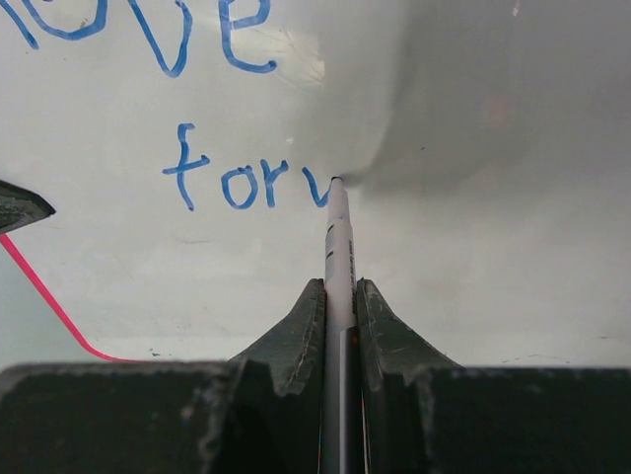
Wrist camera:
**Question:** Checking: how far is pixel [188, 212] from my camera right now (centimetres)? Just the number.
**Answer:** 20.8

**Question:** From where this photo was taken, how far away is pixel [351, 386] (centimetres)? Just the number.
**Answer:** 9.5

**Question:** Let me know the depth of pixel [37, 216]. In centimetres, please. Just the number.
**Answer:** 21.6

**Question:** Distance, pixel [37, 216] to pixel [249, 305] (centimetres)? Just the number.
**Answer:** 11.8

**Question:** distance from pixel [494, 251] to pixel [351, 386] (centimetres)? Just the number.
**Answer:** 13.8

